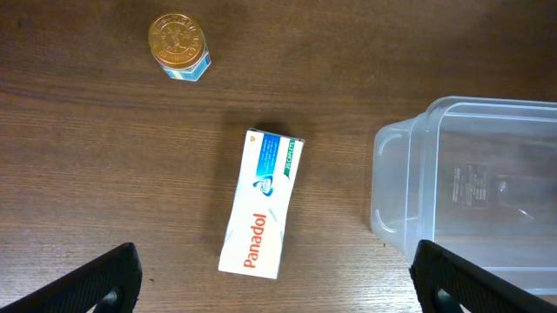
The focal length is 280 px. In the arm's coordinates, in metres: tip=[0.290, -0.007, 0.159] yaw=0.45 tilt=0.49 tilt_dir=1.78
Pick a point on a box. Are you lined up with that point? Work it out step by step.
Box: pixel (264, 203)
Going straight down, the gripper lands at: (256, 201)
Offset right in the picture ≈ 0.007 m
Offset up in the picture ≈ -0.002 m
Picture right, in the arm's axes = (cos(yaw), sin(yaw)) = (cos(0.45), sin(0.45)) = (0.900, 0.435)
Picture up, in the arm's axes = (-sin(yaw), cos(yaw)) = (-0.435, 0.900)
Move = offset right * picture right + offset up * picture up = 0.007 * (0.900, 0.435) + (-0.002) * (-0.435, 0.900) = (0.007, 0.001) m
Target = tip + move = (0.290, -0.007) + (0.007, 0.001) = (0.297, -0.006) m
Distance to move = sqrt(0.007^2 + 0.001^2) = 0.007 m
Lined up (within 0.02 m)? 0.007 < 0.02, so yes
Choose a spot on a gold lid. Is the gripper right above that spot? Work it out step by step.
Gold lid: pixel (178, 45)
Going straight down, the gripper lands at: (256, 201)
Offset right in the picture ≈ -0.059 m
Offset up in the picture ≈ 0.116 m
Picture right, in the arm's axes = (cos(yaw), sin(yaw)) = (cos(0.45), sin(0.45)) = (0.900, 0.435)
Picture up, in the arm's axes = (-sin(yaw), cos(yaw)) = (-0.435, 0.900)
Move = offset right * picture right + offset up * picture up = -0.059 * (0.900, 0.435) + 0.116 * (-0.435, 0.900) = (-0.104, 0.079) m
Target = tip + move = (0.290, -0.007) + (-0.104, 0.079) = (0.186, 0.072) m
Distance to move = sqrt((-0.104)^2 + 0.079^2) = 0.131 m
Lined up (within 0.02 m)? 0.131 >= 0.02, so no
